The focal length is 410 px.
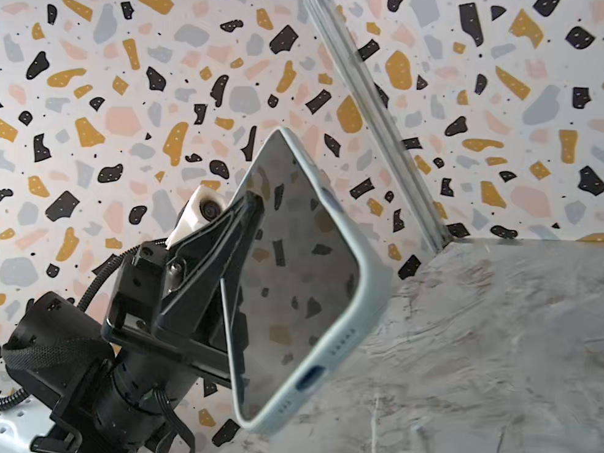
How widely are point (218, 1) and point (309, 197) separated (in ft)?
2.397

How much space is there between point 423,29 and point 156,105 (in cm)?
45.1

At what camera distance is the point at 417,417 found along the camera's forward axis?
562 mm

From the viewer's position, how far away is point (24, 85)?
0.628 meters

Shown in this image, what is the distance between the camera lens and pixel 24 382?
10.11 inches

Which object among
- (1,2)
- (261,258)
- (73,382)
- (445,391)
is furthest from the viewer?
(1,2)

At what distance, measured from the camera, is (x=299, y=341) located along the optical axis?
13.5 cm

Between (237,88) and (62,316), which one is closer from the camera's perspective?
(62,316)

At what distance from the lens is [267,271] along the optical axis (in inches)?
7.28

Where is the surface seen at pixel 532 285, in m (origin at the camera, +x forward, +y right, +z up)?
(0.692, 0.319, -0.086)

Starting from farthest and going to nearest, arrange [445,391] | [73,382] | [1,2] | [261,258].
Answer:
[1,2] > [445,391] > [73,382] > [261,258]

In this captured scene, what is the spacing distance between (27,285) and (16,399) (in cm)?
38.5

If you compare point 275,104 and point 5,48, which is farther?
point 275,104

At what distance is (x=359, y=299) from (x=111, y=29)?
75.5 cm

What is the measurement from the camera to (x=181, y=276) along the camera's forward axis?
0.239 metres

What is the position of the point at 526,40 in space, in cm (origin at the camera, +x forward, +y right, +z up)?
(65.5, 27.9, 22.4)

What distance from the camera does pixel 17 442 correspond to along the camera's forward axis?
0.898 ft

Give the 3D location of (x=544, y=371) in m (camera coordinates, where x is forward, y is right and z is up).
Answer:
(0.545, 0.269, -0.160)

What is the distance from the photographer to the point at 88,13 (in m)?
0.680

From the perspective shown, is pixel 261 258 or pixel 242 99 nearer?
pixel 261 258

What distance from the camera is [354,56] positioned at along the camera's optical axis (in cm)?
86.3

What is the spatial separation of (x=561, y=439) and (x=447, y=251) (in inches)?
17.91

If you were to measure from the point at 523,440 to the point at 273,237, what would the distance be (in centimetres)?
42.4
